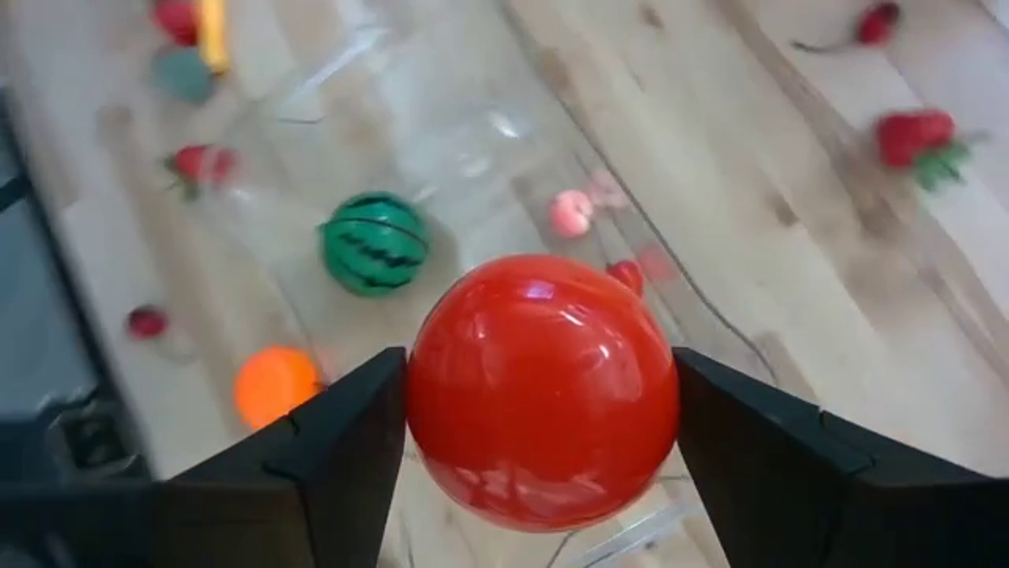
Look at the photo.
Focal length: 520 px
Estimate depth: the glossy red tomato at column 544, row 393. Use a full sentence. The distance from the camera to the glossy red tomato at column 544, row 393 comes out to 8.9 cm.
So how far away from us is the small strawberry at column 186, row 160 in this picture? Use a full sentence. The small strawberry at column 186, row 160 is at a depth of 36.0 cm.
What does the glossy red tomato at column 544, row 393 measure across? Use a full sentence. A grasp on the glossy red tomato at column 544, row 393 requires a jaw opening of about 5.0 cm.
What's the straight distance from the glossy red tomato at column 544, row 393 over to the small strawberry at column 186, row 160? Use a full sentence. Measured in 3D, the distance from the glossy red tomato at column 544, row 393 to the small strawberry at column 186, row 160 is 37.1 cm.
